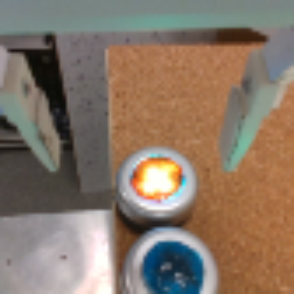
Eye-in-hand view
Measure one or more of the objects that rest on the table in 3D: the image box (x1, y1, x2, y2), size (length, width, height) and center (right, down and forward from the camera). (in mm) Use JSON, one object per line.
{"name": "silver metal can", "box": [116, 147, 200, 228], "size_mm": [66, 65, 38], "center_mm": [7, 39, 309]}

